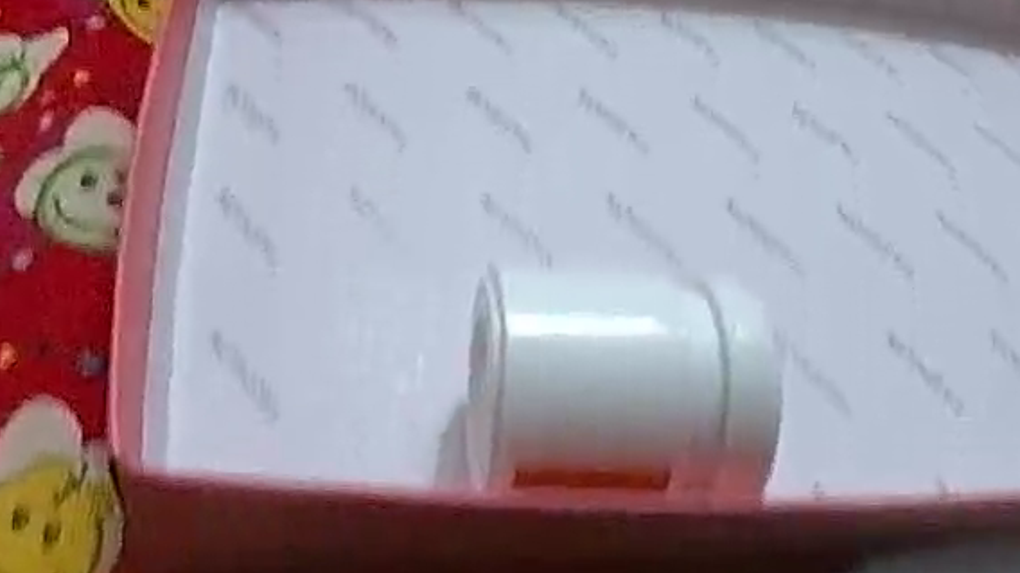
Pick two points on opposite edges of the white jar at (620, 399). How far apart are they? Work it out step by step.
Real size ≈ 3.1 cm
Edge pixels: (617, 489), (626, 276)
Size in the image = sqrt((626 - 617)^2 + (489 - 276)^2) = 213 px
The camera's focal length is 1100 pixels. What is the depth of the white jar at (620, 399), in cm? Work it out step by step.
Distance = focal length * real size / size in the image = 1100 * 3.1 / 213 = 16.0 cm
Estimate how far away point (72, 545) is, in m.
0.175
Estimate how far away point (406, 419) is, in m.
0.192
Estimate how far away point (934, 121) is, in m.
0.257
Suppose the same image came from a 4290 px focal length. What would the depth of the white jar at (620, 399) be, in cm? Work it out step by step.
Distance = focal length * real size / size in the image = 4290 * 3.1 / 213 = 62.4 cm
